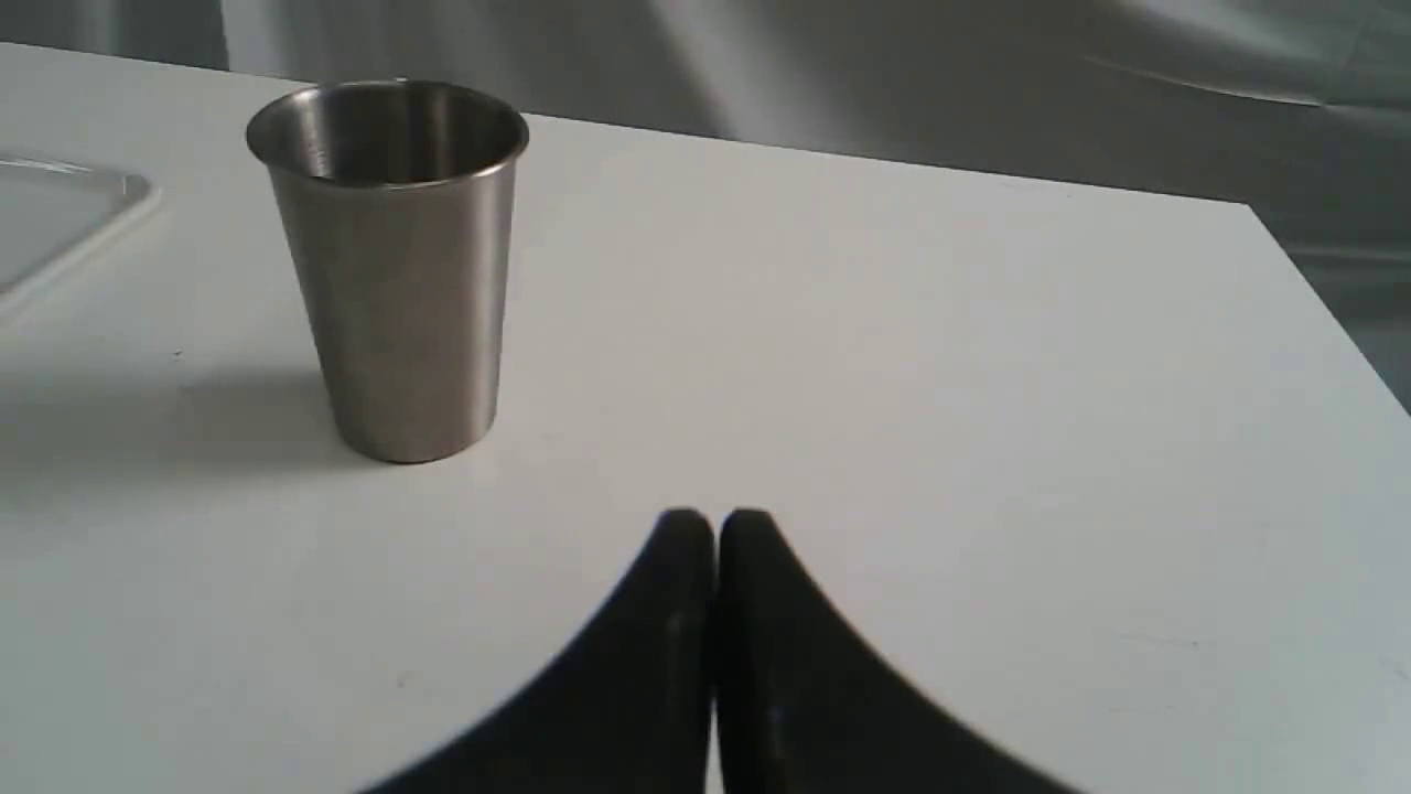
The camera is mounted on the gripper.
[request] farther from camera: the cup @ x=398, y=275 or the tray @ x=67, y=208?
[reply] tray
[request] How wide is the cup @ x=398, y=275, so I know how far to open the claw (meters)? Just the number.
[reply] 0.073
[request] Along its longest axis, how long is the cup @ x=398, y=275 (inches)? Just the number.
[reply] 5.4
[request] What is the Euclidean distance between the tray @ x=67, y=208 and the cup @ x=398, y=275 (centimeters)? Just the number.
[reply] 28.1
